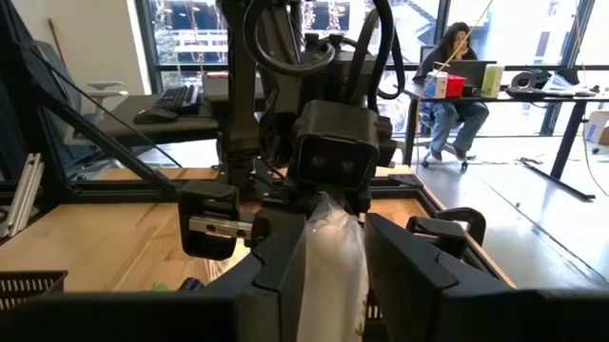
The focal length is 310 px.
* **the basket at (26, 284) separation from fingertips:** 436 mm
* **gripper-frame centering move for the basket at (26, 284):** left: 341 mm, down: 192 mm
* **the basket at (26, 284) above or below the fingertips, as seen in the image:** below
